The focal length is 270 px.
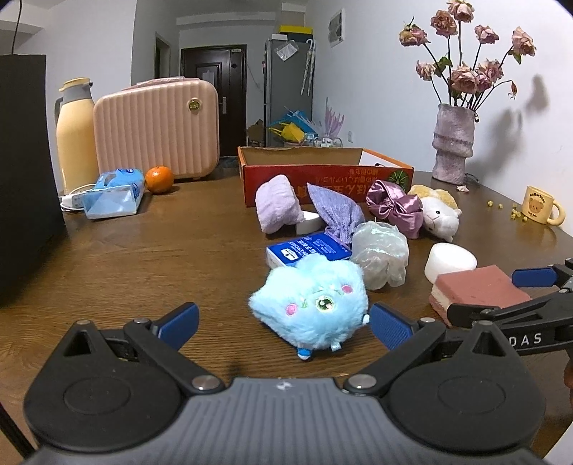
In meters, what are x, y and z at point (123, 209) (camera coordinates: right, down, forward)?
(-0.282, -0.051, 0.405)

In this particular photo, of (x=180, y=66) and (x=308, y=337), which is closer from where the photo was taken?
(x=308, y=337)

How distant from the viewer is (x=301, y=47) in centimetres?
255.6

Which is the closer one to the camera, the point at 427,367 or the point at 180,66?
the point at 427,367

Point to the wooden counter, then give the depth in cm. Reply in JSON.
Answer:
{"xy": [143, 258], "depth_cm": 29.8}

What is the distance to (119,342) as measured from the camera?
0.264ft

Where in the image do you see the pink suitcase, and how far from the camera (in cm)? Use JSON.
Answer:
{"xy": [158, 129], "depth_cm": 51.4}

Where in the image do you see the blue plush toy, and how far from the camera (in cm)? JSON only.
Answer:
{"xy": [310, 304], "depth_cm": 18.6}

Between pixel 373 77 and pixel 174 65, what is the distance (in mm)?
3704

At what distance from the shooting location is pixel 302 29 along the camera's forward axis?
253.9 cm

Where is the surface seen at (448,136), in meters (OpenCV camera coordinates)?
(0.477, -0.301, 0.636)

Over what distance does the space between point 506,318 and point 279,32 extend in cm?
356.5

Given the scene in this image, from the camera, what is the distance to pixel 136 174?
46.6cm

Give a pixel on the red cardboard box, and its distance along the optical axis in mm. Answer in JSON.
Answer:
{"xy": [322, 175], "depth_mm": 442}

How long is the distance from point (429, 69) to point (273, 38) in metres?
2.674

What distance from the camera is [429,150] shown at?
1085 millimetres

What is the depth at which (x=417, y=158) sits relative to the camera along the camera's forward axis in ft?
3.903

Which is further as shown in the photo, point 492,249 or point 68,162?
point 68,162

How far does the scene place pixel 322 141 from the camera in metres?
2.056

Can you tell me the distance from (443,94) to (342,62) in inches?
53.63

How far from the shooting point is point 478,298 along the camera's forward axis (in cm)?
18.6
